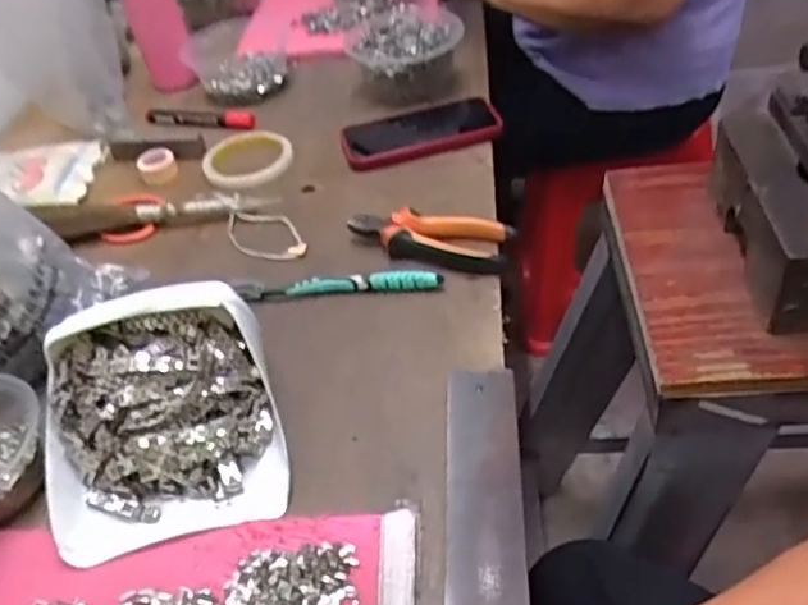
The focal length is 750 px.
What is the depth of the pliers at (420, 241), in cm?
66.8
